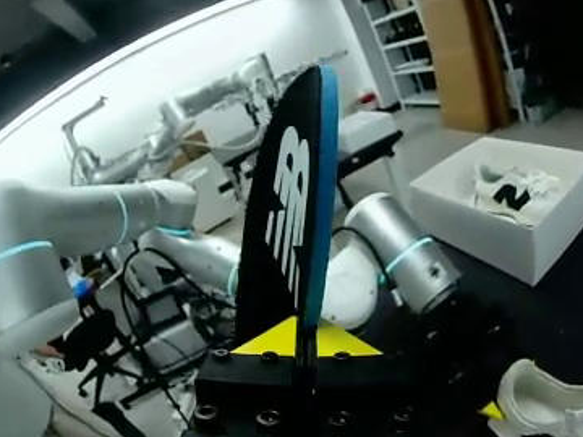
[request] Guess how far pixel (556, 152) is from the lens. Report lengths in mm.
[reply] 616 mm
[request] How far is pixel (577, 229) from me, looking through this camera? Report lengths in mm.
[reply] 544 mm
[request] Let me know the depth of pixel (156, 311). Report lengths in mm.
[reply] 1847 mm
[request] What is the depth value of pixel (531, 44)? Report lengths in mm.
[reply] 2591 mm
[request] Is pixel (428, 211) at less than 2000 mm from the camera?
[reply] Yes
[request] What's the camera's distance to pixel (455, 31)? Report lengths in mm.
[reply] 2839 mm
